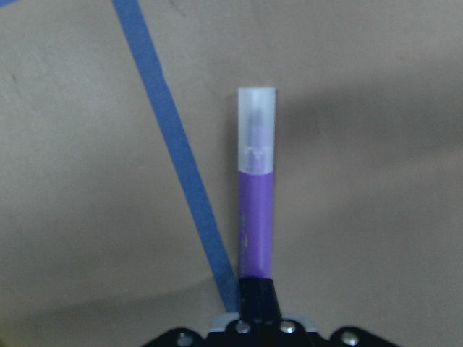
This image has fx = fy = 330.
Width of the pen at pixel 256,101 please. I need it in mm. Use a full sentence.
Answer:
Width-wise, the pen at pixel 256,101 comes in at 15 mm.
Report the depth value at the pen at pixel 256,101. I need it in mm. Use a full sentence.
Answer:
Looking through the camera, the pen at pixel 256,101 is about 142 mm away.
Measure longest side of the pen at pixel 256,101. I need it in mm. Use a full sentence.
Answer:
At full length, the pen at pixel 256,101 measures close to 86 mm.
